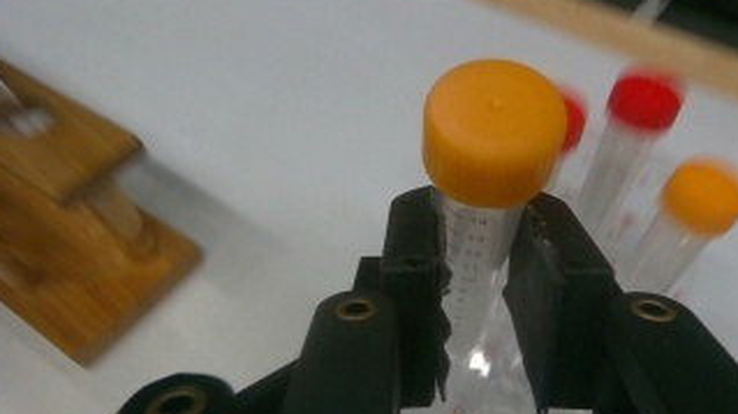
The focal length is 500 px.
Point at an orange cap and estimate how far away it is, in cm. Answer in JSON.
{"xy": [496, 107], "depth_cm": 5.9}
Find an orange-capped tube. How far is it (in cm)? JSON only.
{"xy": [706, 193], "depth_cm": 13.5}
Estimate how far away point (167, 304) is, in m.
0.237
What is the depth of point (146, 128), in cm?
30.9
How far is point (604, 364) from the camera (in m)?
0.076
